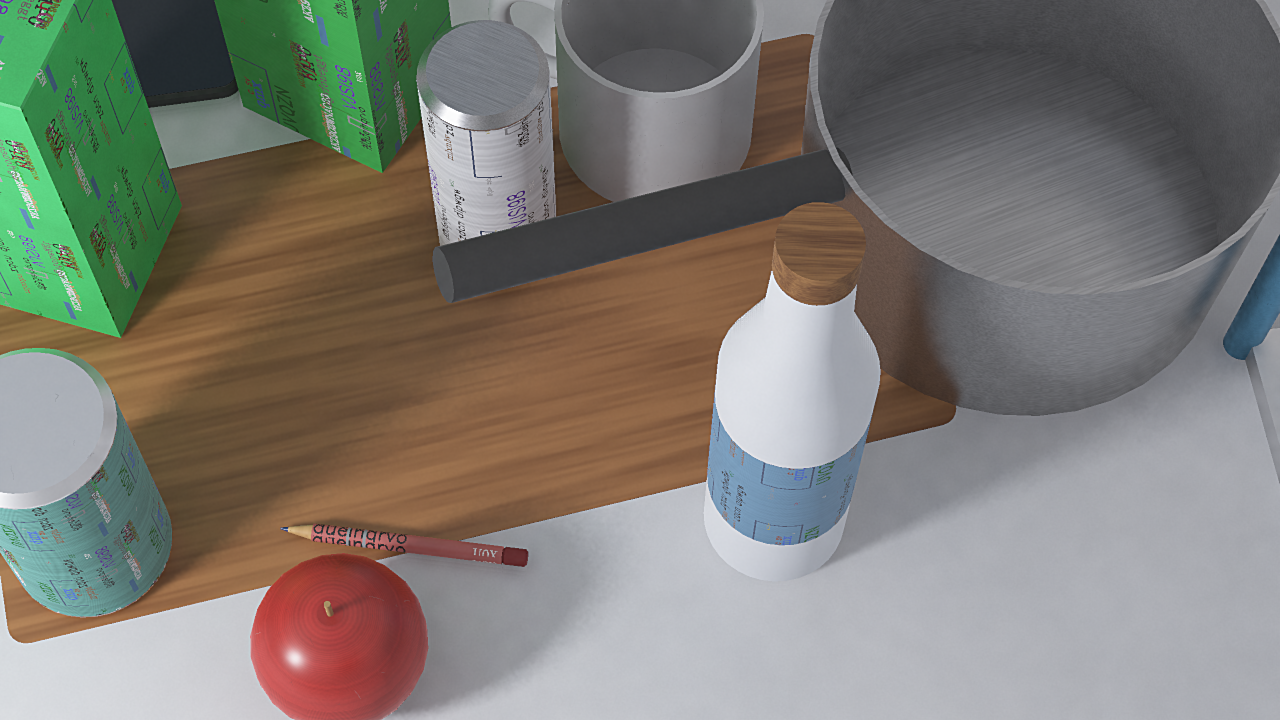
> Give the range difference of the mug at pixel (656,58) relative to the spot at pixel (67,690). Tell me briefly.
Something like 140 mm.
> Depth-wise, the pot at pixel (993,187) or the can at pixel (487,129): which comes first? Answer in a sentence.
The can is closer.
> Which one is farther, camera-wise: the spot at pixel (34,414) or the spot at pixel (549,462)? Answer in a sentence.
The spot at pixel (549,462) is the more distant one.
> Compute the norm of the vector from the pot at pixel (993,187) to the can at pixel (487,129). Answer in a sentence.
It comes to 262 mm.
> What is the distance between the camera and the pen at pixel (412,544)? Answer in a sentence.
I'd estimate 902 mm.
